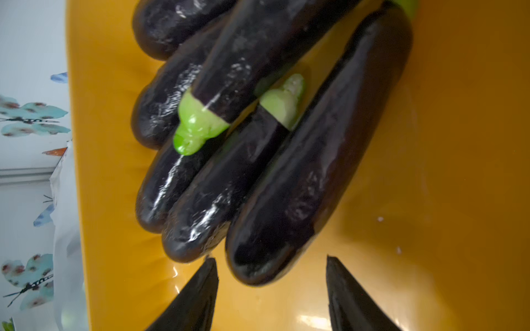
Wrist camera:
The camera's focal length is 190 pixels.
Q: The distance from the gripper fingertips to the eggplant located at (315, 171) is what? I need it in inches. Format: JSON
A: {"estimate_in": 2.2}
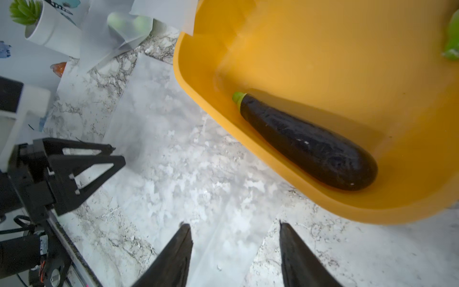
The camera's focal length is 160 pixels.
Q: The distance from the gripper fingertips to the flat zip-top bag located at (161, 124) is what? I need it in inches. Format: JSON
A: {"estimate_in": 8.9}
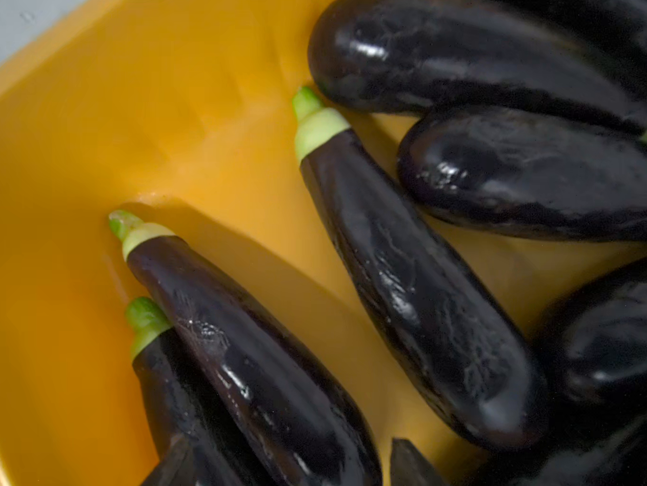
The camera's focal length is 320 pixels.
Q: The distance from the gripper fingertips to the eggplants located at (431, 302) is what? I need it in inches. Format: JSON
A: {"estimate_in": 2.8}
